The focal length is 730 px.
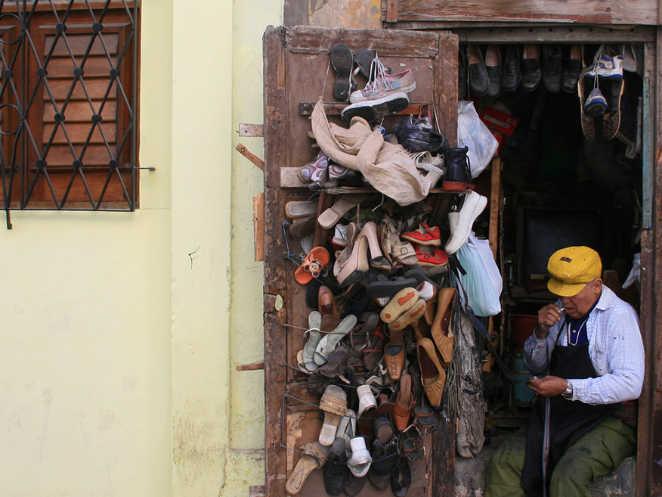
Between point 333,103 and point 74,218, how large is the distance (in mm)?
1582

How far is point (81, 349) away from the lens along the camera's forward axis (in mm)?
3901

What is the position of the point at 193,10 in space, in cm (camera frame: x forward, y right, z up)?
(361, -64, 112)

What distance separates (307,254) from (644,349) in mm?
1625

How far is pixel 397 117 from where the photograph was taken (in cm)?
310

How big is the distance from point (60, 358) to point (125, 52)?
63.4 inches

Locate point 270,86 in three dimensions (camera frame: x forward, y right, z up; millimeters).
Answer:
(3171, -250, 684)

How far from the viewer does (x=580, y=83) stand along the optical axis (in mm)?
3399

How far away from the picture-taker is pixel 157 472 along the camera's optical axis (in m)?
3.80

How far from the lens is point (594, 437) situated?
315cm

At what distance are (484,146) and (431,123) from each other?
59cm

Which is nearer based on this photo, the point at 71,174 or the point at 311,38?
the point at 311,38

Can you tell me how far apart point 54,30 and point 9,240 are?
44.1 inches

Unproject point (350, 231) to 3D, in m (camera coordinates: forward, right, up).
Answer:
(2.97, 0.08, 0.07)

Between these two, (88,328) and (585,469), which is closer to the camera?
(585,469)

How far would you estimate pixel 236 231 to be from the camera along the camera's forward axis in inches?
140

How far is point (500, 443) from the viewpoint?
3.66 m

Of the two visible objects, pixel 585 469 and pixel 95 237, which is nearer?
pixel 585 469

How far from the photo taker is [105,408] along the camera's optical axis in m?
3.87

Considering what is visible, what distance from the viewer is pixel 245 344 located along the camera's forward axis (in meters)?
3.55

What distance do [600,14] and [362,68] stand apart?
3.70 feet
